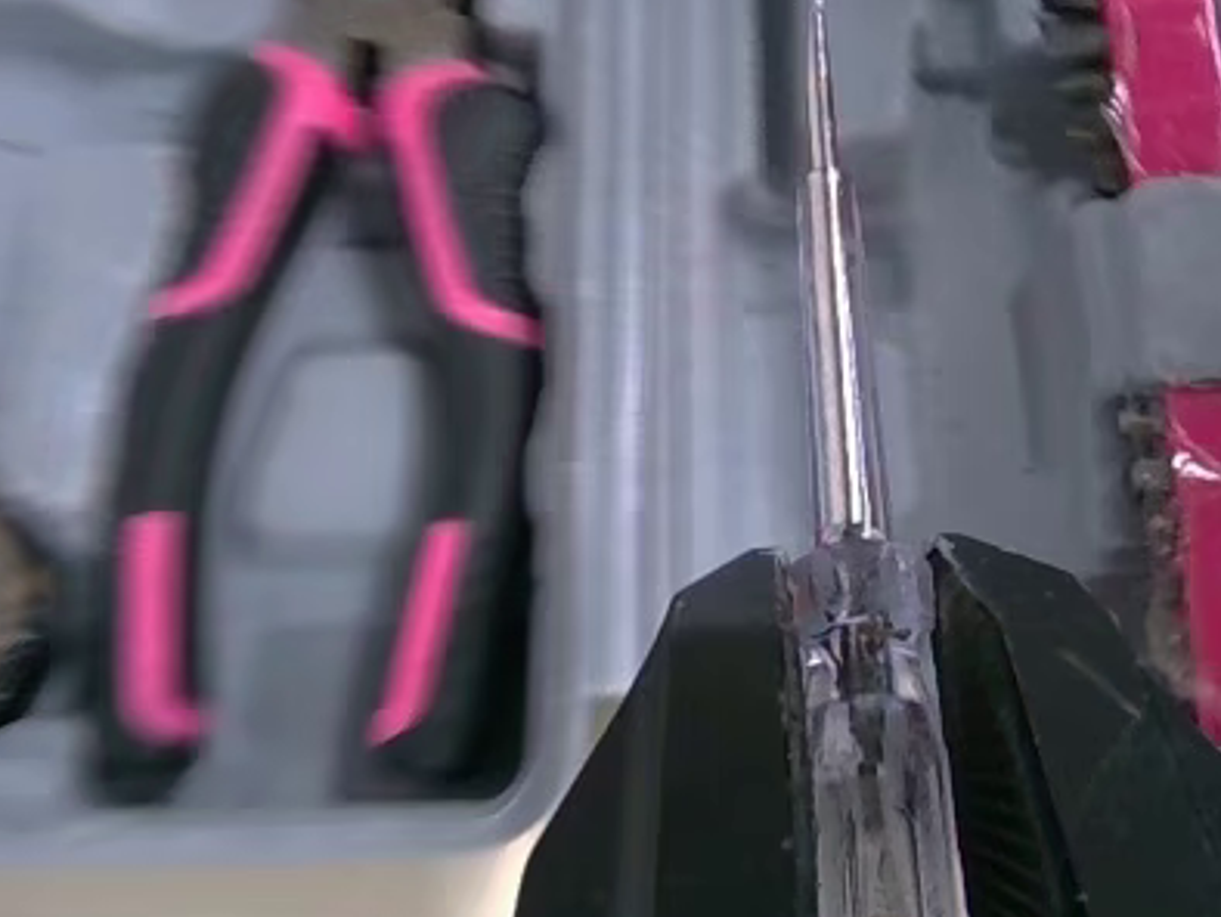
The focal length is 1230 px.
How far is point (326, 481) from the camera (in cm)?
16.0
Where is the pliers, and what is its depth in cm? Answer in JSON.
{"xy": [376, 91], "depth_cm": 17.0}
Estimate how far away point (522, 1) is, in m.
0.173
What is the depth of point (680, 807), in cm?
6.6
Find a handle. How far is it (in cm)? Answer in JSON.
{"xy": [271, 122], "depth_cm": 16.2}
